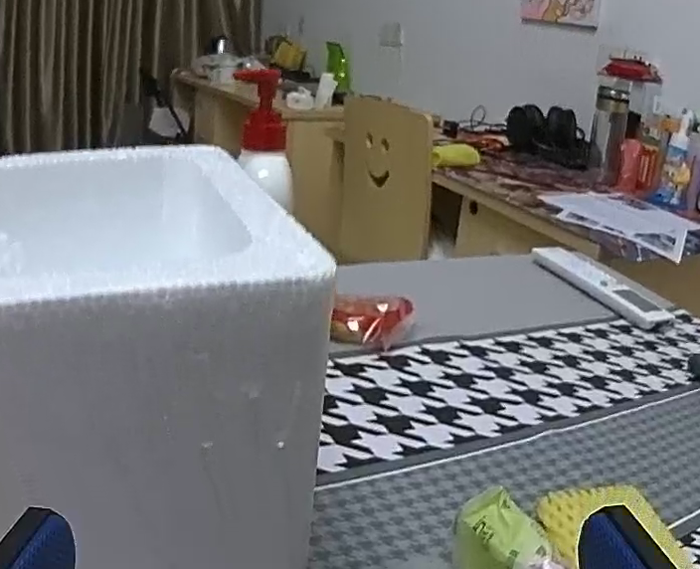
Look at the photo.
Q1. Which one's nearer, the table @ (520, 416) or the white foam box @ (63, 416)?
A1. white foam box

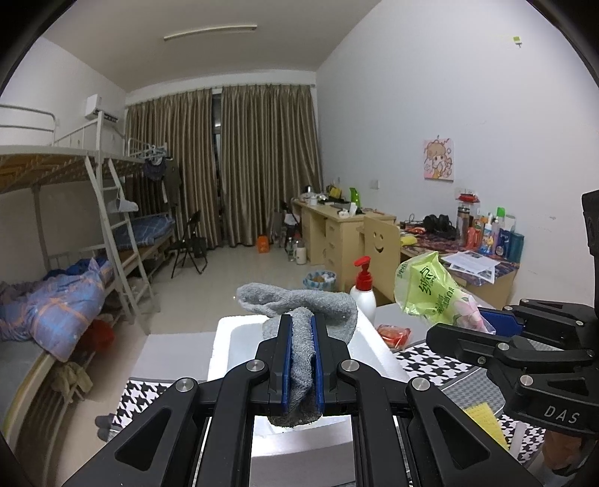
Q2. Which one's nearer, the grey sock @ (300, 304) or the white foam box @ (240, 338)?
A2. grey sock

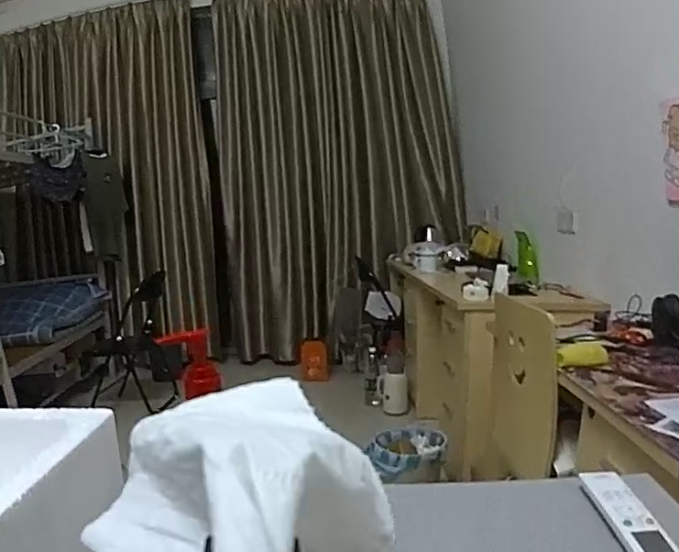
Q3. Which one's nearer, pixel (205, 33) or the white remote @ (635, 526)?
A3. white remote @ (635, 526)

